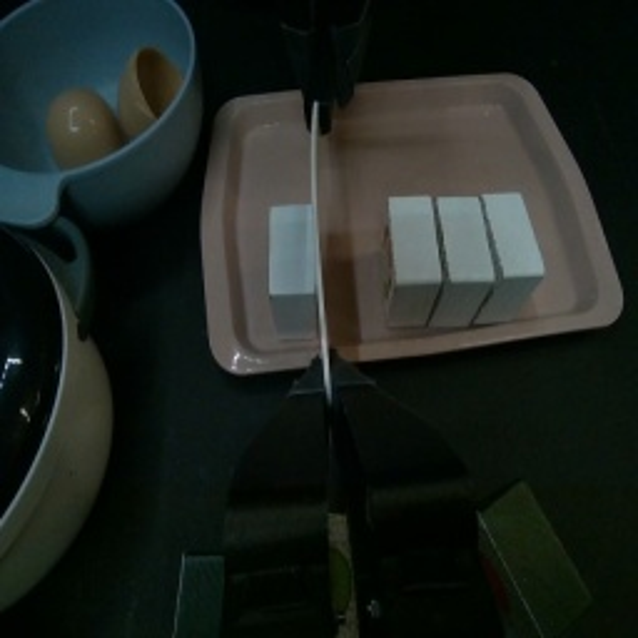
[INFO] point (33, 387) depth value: 4.8 in
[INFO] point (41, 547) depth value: 5.3 in
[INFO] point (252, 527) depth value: 2.9 in
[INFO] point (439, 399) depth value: 7.2 in
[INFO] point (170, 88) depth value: 8.3 in
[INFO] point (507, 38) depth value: 10.7 in
